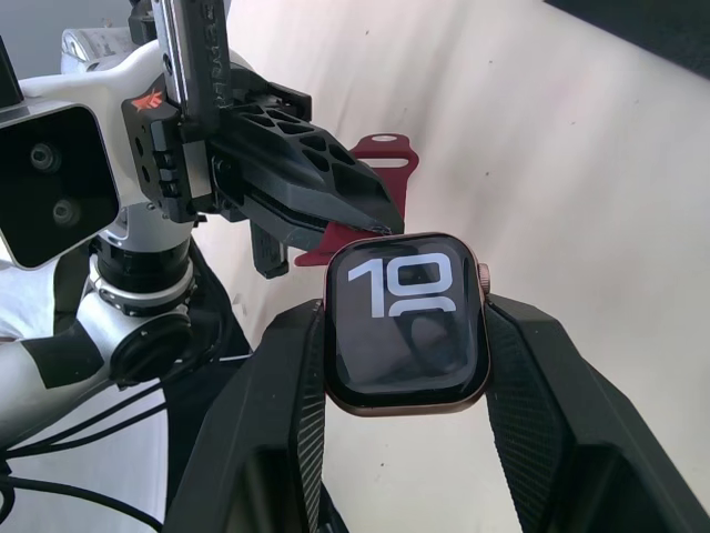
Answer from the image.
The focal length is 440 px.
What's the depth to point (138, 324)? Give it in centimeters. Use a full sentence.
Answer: Point (138, 324) is at a depth of 28.8 cm.
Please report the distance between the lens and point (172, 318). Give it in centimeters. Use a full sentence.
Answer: The camera is separated from point (172, 318) by 30.3 cm.
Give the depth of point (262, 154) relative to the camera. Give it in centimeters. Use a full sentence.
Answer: Measured from the camera, point (262, 154) is 12.6 cm away.
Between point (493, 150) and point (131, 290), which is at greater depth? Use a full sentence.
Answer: Between point (493, 150) and point (131, 290), the one lying at greater depth is point (131, 290).
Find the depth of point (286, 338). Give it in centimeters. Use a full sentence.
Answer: Seen from the camera, point (286, 338) lies at a depth of 8.0 cm.
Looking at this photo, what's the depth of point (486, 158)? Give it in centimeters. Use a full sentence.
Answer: Point (486, 158) lies at roughly 20.0 cm from the camera.
